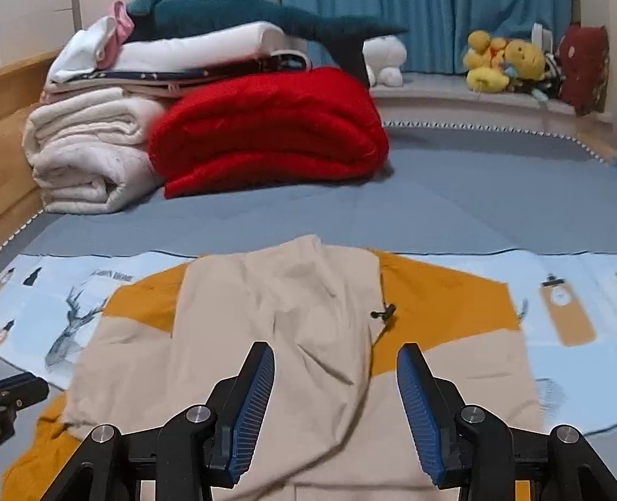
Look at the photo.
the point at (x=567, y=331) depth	329mm
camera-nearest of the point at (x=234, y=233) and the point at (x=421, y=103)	The point at (x=234, y=233)
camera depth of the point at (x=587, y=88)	807mm
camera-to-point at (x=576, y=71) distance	827mm
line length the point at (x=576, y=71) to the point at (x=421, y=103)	675mm
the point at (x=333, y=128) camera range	668mm
